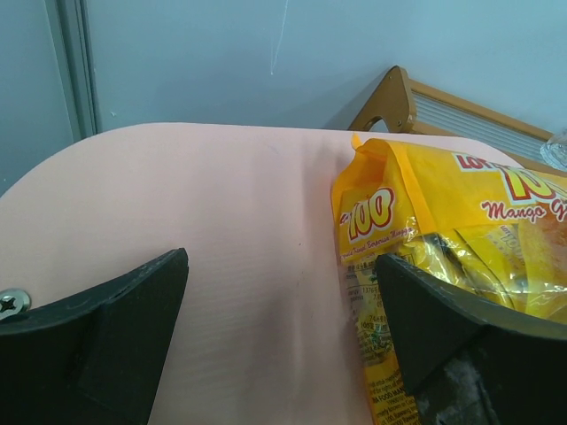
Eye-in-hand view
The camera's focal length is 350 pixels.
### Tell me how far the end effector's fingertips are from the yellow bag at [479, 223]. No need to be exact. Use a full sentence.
Right now, the yellow bag at [479, 223] is 84 mm from the gripper tips.

